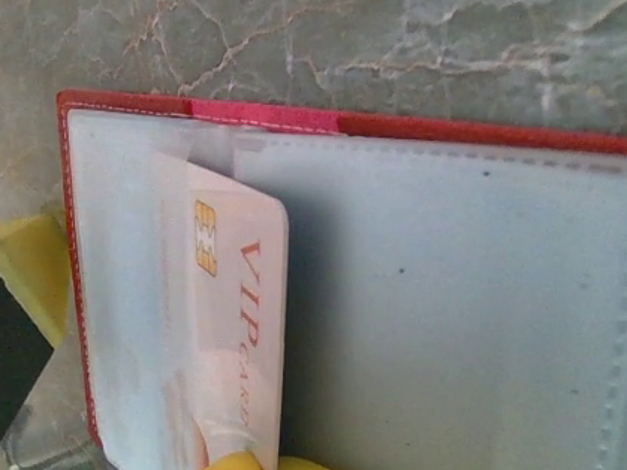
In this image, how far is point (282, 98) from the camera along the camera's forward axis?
0.311ft

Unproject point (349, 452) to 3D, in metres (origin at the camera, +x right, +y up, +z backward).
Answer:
(0.005, -0.034, -0.089)

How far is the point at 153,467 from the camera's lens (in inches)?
5.55

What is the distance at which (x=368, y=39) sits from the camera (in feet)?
0.263

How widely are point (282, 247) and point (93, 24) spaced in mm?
98

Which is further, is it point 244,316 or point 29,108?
point 29,108

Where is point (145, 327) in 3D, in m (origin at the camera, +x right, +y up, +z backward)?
(-0.039, -0.022, -0.134)

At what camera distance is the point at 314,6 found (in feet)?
0.285

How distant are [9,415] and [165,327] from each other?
59mm

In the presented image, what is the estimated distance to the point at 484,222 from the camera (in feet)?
0.224

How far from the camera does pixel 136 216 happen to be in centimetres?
13.0

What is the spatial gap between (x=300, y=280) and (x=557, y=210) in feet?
0.136

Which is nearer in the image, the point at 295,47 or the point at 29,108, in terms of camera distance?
the point at 295,47

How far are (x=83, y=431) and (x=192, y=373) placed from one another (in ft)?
0.365

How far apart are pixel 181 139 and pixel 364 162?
4.7 centimetres

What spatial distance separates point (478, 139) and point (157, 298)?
8.3 centimetres

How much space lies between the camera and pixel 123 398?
15.0 centimetres

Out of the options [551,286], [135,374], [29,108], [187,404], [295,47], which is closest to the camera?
[551,286]

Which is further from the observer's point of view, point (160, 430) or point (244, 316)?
point (160, 430)

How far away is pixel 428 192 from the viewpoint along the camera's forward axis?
7.3 cm

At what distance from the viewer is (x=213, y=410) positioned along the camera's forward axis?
0.104 meters

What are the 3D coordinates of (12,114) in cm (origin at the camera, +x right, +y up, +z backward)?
(-11.0, 4.4, -20.9)

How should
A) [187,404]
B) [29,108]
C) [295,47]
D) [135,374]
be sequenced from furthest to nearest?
[29,108] > [135,374] > [187,404] > [295,47]
